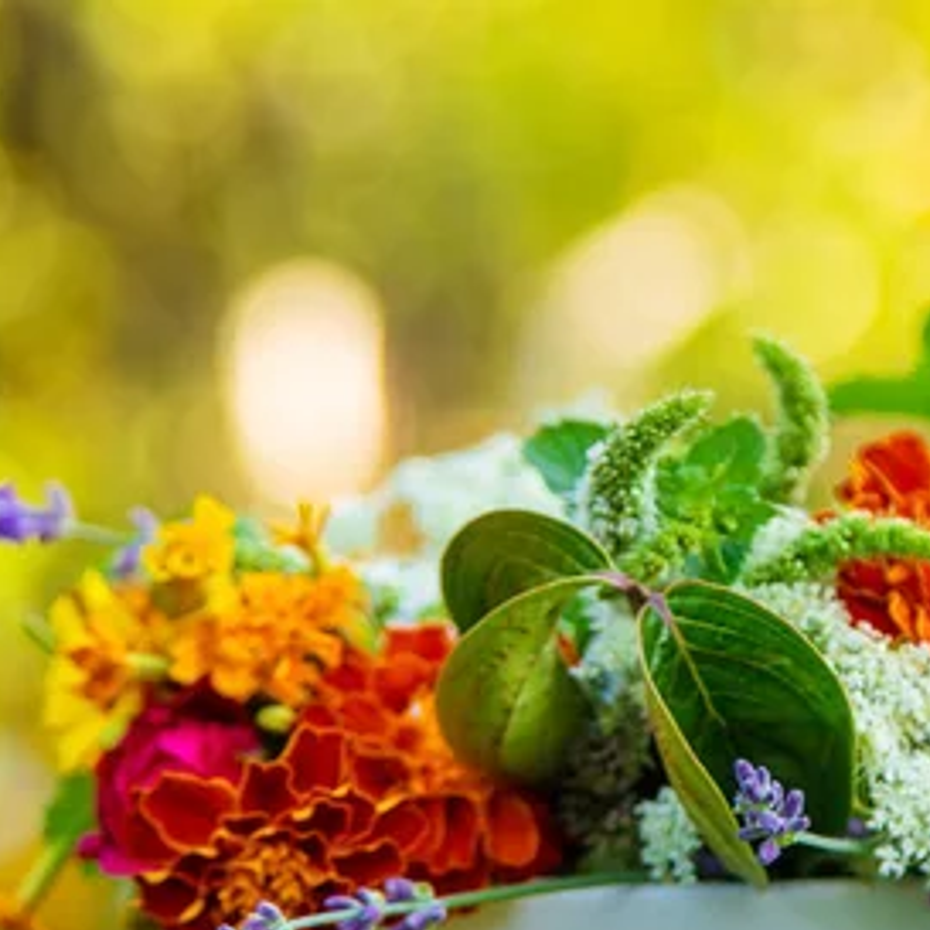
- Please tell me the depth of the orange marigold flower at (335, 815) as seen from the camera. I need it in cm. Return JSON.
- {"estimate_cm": 41.4}
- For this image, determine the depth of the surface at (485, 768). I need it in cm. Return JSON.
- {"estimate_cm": 41.7}
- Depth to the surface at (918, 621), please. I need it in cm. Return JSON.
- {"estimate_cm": 40.9}
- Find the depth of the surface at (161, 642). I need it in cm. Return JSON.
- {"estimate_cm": 44.1}
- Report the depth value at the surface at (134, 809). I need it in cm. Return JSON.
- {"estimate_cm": 42.0}
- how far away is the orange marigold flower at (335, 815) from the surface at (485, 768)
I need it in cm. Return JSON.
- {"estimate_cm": 2.0}
